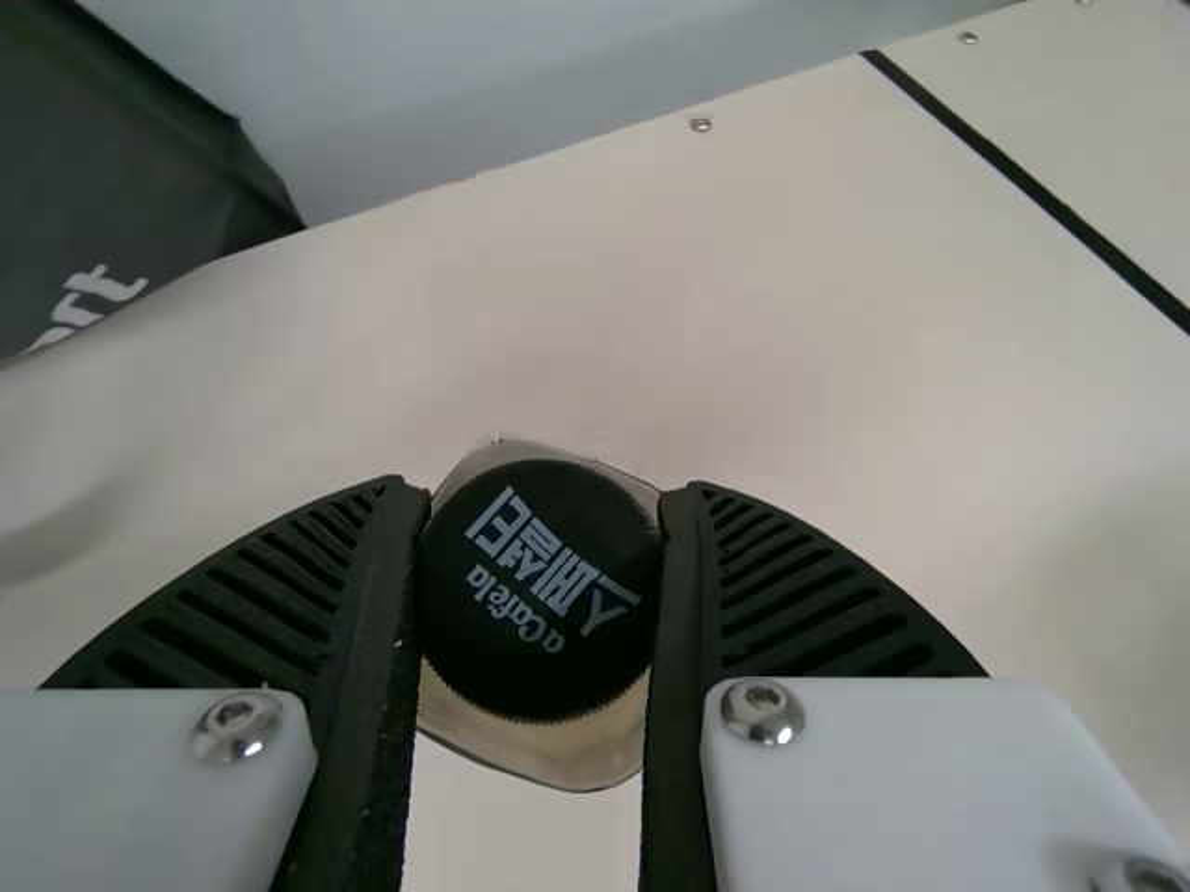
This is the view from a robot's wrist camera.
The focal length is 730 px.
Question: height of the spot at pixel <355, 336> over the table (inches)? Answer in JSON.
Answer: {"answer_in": 0.0}

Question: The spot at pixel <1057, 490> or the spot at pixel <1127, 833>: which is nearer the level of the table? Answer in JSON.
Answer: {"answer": "spot at pixel <1057, 490>"}

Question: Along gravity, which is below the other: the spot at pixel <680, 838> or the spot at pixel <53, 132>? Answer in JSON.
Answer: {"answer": "spot at pixel <53, 132>"}

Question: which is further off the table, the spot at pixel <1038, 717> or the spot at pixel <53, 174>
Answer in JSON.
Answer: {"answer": "spot at pixel <1038, 717>"}

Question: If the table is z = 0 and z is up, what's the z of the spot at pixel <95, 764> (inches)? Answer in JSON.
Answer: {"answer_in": 9.3}

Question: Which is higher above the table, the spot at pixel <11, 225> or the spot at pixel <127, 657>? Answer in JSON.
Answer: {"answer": "spot at pixel <127, 657>"}

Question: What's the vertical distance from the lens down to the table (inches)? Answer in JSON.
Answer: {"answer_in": 12.1}

